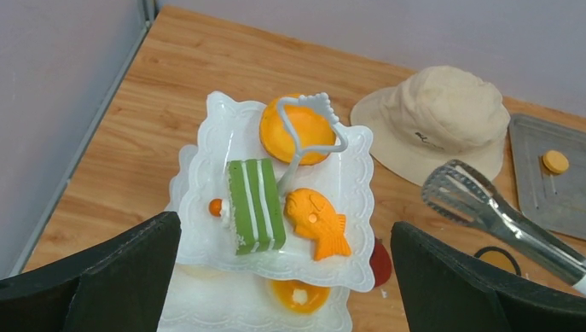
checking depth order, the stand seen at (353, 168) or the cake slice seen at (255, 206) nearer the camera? The nearer one is the cake slice.
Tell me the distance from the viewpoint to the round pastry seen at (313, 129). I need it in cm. I'd say 29.0 cm.
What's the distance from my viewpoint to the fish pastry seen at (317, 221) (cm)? 27.2 cm or so.
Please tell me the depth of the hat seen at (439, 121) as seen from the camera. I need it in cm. It's roughly 57.7 cm from the lens.
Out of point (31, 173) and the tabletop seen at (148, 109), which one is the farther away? The more distant is the tabletop seen at (148, 109).
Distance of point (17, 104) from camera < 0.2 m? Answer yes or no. No.
